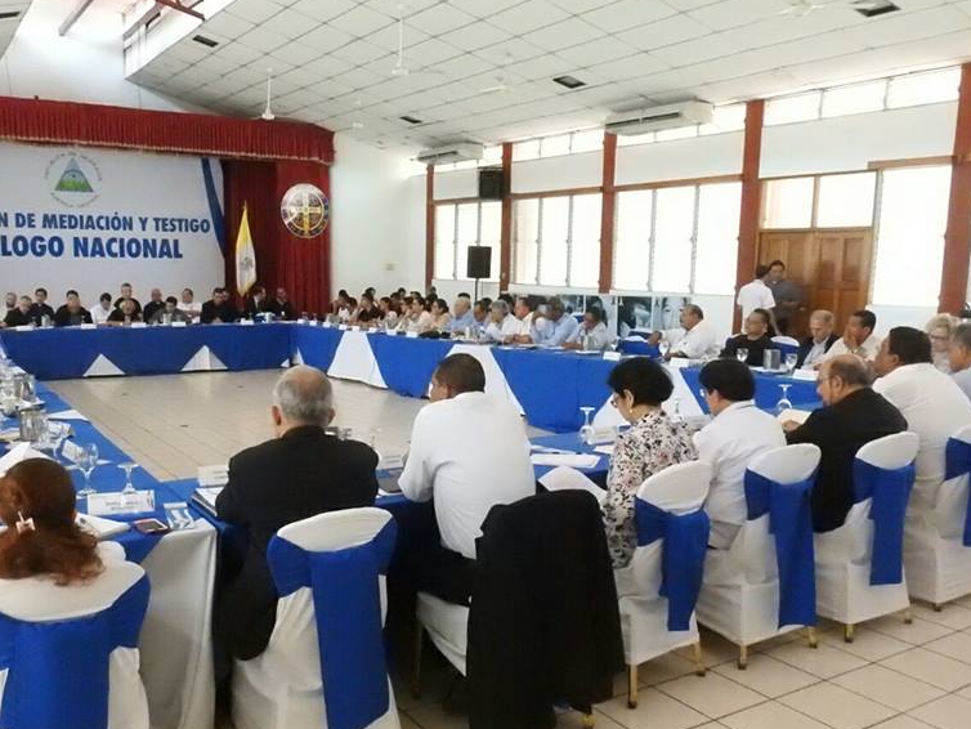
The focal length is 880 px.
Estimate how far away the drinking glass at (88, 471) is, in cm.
312.7
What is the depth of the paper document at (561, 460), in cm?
345.7
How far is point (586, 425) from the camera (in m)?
3.862
